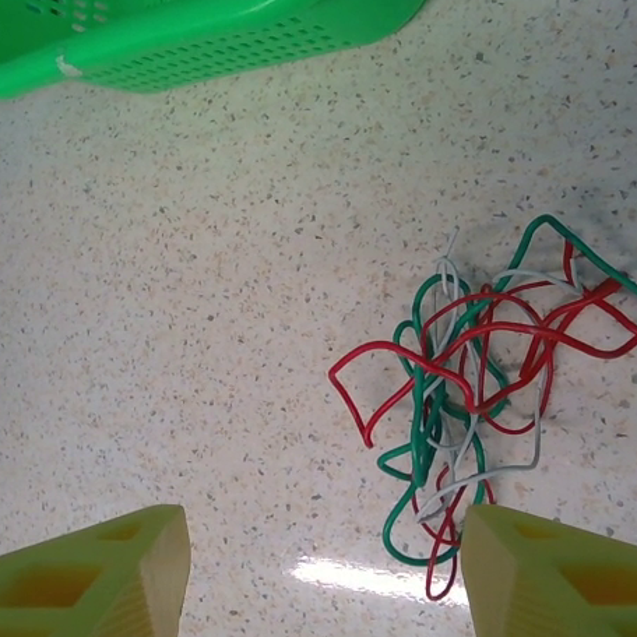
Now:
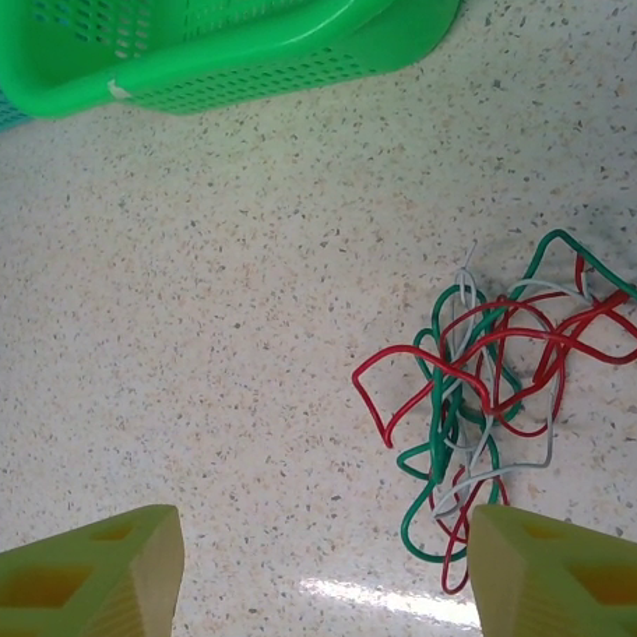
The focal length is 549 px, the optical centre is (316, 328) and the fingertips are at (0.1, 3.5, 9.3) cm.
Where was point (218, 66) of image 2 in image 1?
[176, 39]
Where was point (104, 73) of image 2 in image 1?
[53, 48]
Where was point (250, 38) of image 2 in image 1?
[209, 7]
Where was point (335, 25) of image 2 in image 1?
out of view
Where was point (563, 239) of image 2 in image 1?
[551, 225]
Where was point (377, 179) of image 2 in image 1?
[354, 161]
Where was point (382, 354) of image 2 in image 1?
[361, 349]
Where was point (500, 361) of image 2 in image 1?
[485, 355]
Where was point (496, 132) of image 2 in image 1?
[479, 108]
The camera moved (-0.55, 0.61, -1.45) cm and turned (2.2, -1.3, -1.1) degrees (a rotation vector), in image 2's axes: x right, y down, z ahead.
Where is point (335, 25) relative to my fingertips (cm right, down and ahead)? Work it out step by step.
Match in image 1: out of view, so can't triangulate
Depth by eye ≈ 18.0 cm
Right of the camera = (x - centre x) · depth / focal length = (335 - 316) · 18.0 / 549 = 0.6 cm
Down from the camera = (y - centre y) · depth / focal length = (25 - 328) · 18.0 / 549 = -9.9 cm
Offset = (right, down, depth) - fingertips = (0.6, -9.9, 18.0) - (0.1, 3.5, 9.3) = (0.5, -13.4, 8.7) cm
Would closing now pinch that exact spot? no
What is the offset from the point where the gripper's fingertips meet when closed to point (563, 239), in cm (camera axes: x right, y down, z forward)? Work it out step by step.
Match in image 1: (551, 225)
Lens distortion: small
Corrected for the turn = (551, 225) rotated by (-2.2, 1.3, 1.1) degrees = (566, 250)
Disparity in y = 250 - 239 = 11 px
Pixels from centre = 250 - 328 = -78 px
Depth = (focal length · move down - pixels from centre · move ahead) / disparity = (549 · 0.61 - (-78) · (-1.45)) / 11 = (334.89 - 113.1) / 11 = 221.79 / 11 = 20.2 cm
Right of the camera = (x - centre x) · depth / focal length = (563 - 316) · 20.2 / 549 = 9.1 cm
Down from the camera = (y - centre y) · depth / focal length = (239 - 328) · 20.2 / 549 = -3.3 cm
Offset = (right, down, depth) - fingertips = (9.1, -3.3, 20.2) - (0.1, 3.5, 9.3) = (9.0, -6.8, 10.9) cm
Would closing now pinch that exact spot? no
